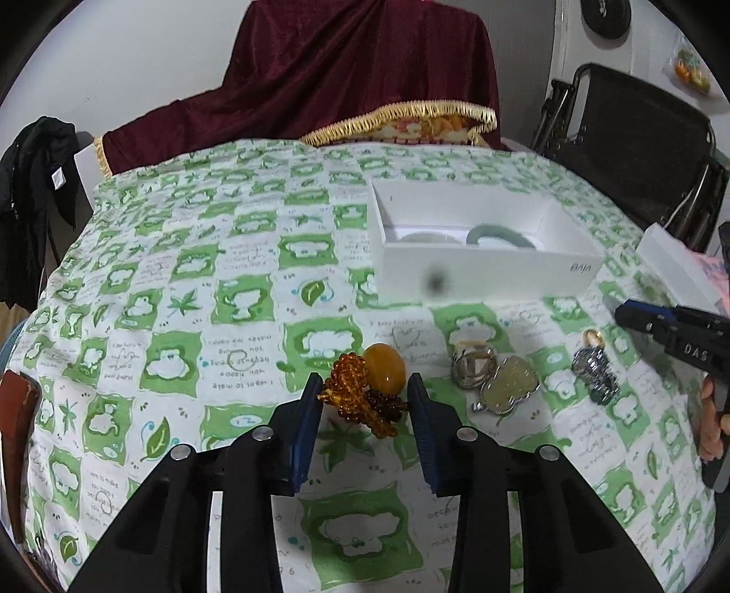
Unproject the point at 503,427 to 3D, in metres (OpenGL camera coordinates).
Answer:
(0.071, -0.061, -0.124)

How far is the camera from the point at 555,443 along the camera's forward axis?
0.377 ft

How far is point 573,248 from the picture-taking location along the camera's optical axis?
0.199 m

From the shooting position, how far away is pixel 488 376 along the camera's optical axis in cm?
13.7

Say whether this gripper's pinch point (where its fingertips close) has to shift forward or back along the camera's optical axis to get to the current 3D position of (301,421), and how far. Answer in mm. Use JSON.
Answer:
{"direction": "back", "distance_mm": 52}

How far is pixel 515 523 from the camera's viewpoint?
0.289ft

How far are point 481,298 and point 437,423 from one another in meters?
0.125

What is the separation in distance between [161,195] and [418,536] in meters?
0.472

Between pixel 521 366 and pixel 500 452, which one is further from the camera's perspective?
pixel 521 366

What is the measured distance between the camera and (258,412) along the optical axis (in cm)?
12.4

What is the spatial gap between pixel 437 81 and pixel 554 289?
1.313 feet

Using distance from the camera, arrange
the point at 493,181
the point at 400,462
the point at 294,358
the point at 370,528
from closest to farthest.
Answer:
the point at 370,528 → the point at 400,462 → the point at 294,358 → the point at 493,181

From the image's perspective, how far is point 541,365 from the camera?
0.489ft

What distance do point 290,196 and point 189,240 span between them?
115 millimetres

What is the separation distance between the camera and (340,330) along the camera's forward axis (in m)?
0.161

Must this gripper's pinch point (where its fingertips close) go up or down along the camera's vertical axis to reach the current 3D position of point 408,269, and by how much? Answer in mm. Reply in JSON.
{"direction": "up", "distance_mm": 58}

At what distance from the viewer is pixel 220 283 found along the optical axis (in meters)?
0.181

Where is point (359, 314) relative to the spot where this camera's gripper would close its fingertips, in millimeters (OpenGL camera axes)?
(-4, 32, -38)

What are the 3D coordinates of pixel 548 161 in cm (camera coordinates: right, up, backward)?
(41.8, 34.1, -47.9)

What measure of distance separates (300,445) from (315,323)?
97 millimetres

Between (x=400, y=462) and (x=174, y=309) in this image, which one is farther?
(x=174, y=309)

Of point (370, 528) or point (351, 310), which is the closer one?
point (370, 528)

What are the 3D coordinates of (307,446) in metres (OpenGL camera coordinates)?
(-0.018, -0.041, -0.076)

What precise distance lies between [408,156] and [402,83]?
5.53 inches

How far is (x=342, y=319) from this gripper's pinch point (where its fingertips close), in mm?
48

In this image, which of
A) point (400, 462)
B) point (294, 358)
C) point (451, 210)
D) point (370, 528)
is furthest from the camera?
point (451, 210)

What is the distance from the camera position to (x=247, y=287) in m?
0.179
